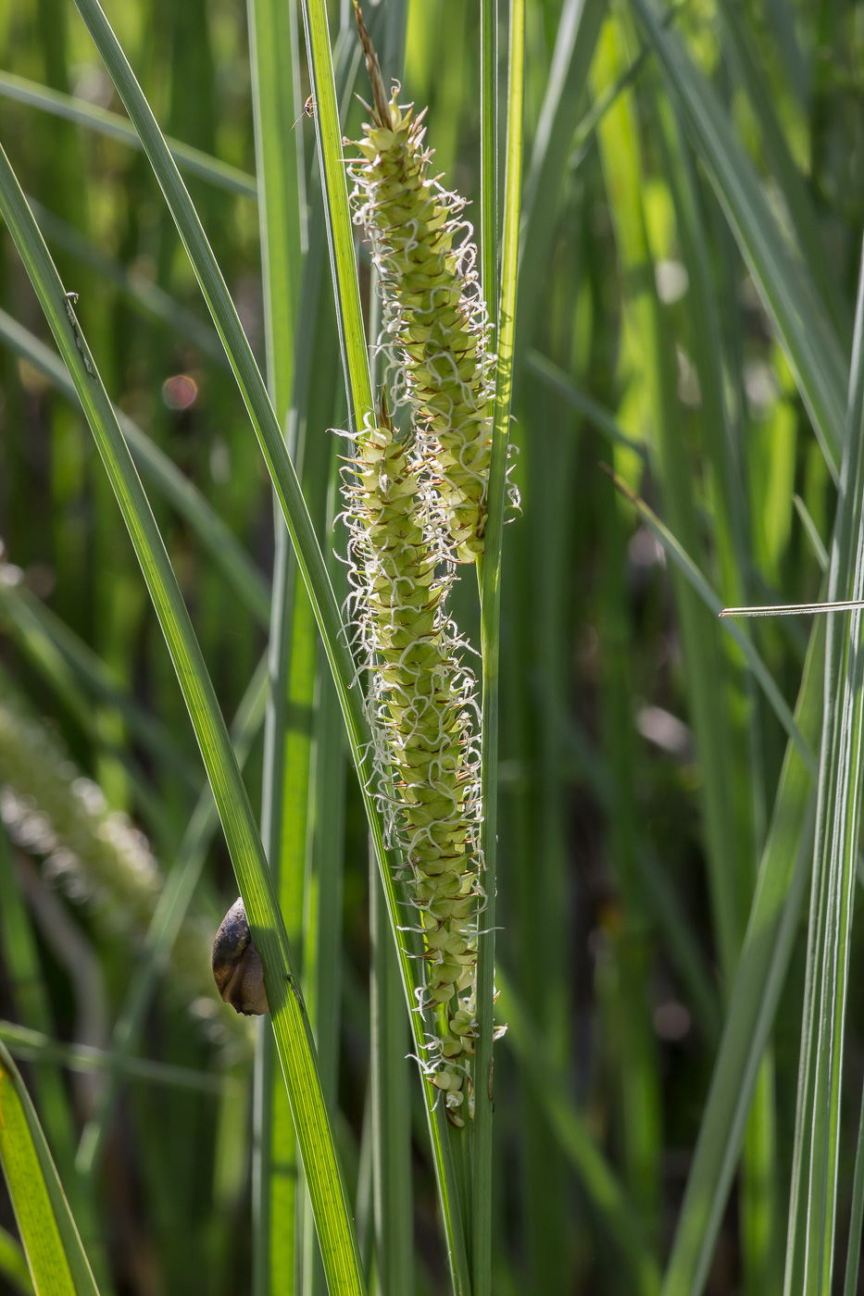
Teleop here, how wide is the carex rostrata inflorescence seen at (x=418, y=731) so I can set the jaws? 0.3 inches
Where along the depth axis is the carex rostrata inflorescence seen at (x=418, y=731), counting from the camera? 4.7 inches
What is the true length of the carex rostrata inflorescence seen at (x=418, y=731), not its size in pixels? 2.2 inches
